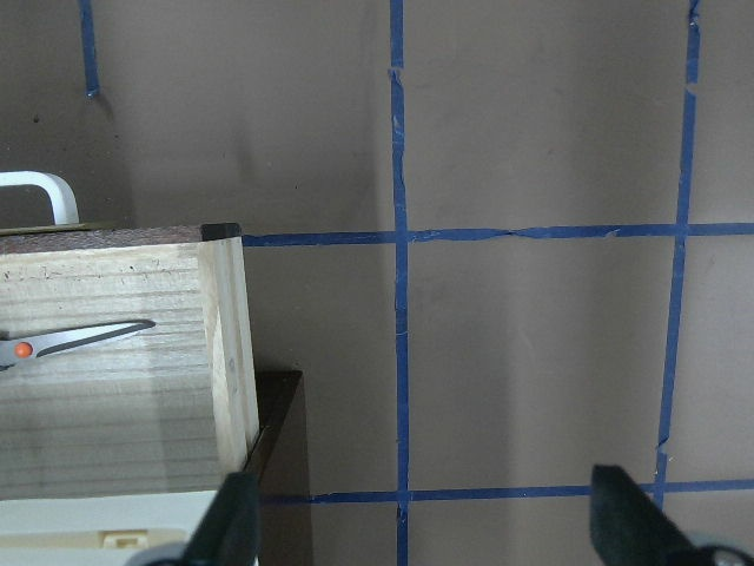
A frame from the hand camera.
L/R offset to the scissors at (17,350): 24.3 centimetres left
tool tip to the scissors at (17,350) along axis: 18.7 centimetres
